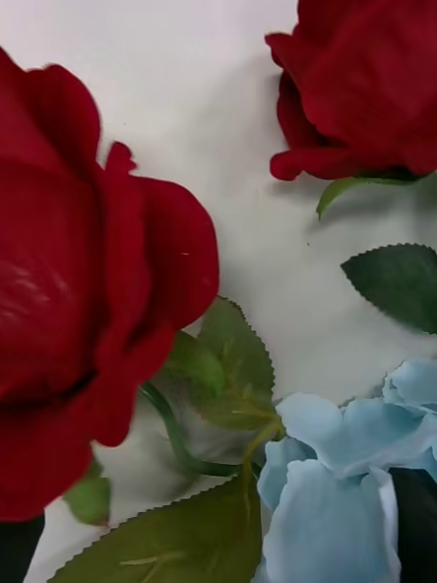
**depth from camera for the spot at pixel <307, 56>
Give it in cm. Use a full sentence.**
The spot at pixel <307, 56> appears at a camera distance of 9.6 cm.

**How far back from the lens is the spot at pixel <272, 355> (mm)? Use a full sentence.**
The spot at pixel <272, 355> lies at roughly 144 mm from the camera.

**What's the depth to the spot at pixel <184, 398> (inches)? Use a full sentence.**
Along the camera's viewing axis, the spot at pixel <184, 398> is 5.3 in out.

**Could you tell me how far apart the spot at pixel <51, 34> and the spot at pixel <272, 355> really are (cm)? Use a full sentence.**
The spot at pixel <51, 34> and the spot at pixel <272, 355> sit about 12.5 cm from each other.

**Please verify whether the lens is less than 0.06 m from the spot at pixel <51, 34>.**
No.

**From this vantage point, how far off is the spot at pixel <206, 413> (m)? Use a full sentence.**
Measured from the camera, the spot at pixel <206, 413> is 0.136 m away.

